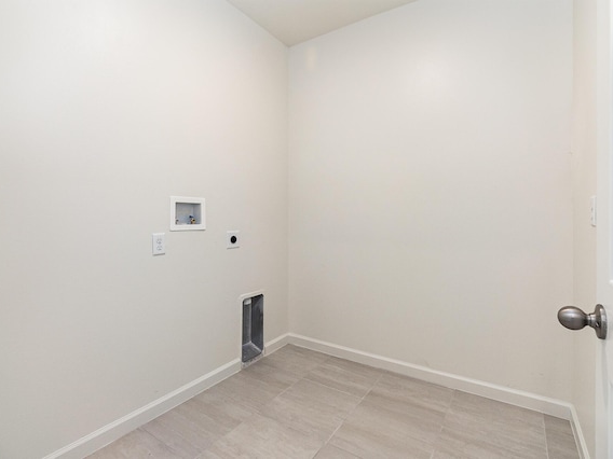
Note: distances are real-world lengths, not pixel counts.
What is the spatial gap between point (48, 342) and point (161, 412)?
800mm

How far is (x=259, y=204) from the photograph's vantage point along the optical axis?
8.43ft

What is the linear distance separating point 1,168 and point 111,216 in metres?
0.46

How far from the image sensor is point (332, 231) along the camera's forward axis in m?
2.63

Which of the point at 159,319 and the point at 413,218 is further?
the point at 413,218

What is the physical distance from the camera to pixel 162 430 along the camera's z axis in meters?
1.69

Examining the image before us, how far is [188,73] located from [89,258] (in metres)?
1.29

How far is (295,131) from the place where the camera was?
2815 millimetres

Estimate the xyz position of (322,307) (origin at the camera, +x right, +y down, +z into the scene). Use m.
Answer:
(0.14, 0.69, 2.70)

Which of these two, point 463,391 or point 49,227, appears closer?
point 49,227

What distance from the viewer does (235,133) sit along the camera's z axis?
2318 mm

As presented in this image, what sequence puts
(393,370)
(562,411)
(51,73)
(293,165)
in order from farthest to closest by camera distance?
(293,165) → (393,370) → (562,411) → (51,73)

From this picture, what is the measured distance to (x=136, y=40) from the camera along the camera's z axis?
1704 millimetres

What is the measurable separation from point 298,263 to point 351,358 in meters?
0.93

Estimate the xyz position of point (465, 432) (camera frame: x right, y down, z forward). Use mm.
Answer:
(879, 1124, 1695)

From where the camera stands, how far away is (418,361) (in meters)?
2.26

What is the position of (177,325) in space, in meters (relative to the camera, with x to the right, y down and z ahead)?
(-0.83, 0.62, 1.94)

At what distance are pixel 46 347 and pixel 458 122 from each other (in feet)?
8.72

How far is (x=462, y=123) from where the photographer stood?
6.79ft

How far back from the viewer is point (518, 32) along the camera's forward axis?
1.89m

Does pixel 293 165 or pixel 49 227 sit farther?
pixel 293 165

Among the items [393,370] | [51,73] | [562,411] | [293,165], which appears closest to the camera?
[51,73]

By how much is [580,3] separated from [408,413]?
2.46 meters
